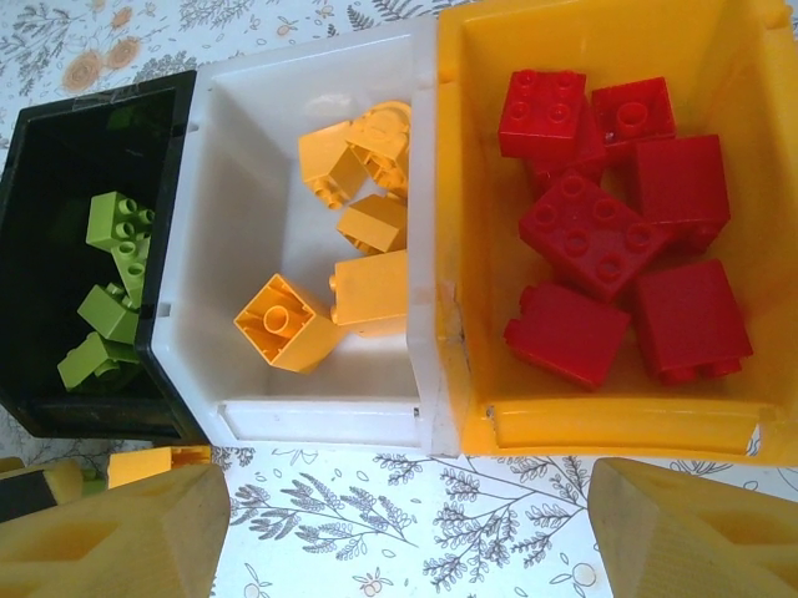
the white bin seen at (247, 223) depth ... 25.5 centimetres
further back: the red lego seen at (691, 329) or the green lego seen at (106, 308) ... the green lego
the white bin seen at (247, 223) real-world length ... 18.0 centimetres
